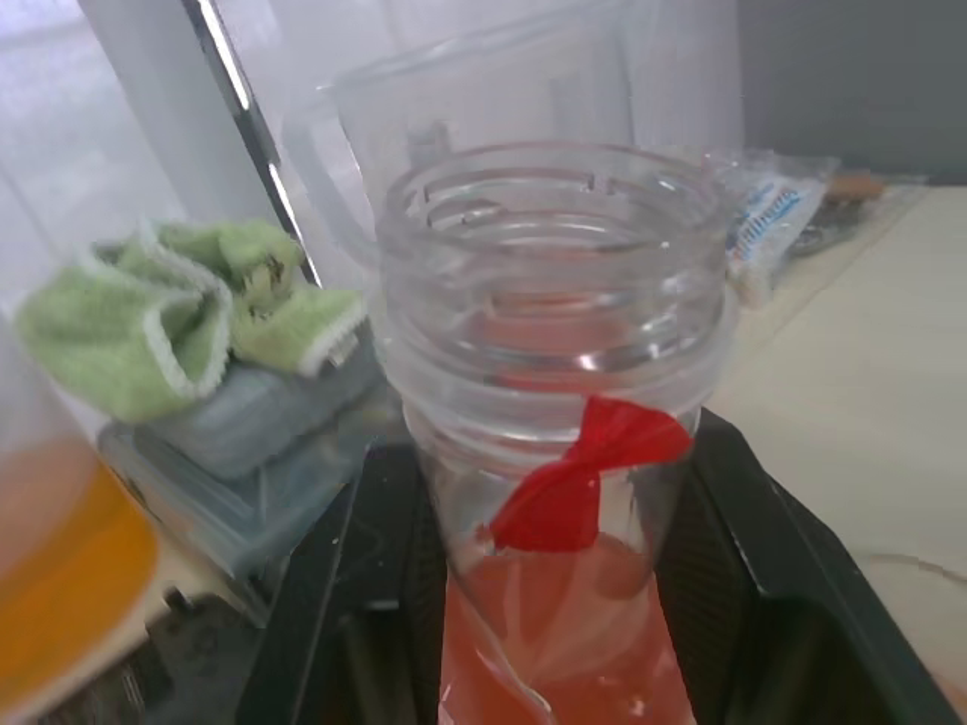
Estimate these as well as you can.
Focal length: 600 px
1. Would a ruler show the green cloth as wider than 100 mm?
Yes
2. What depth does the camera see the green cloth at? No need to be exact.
290 mm
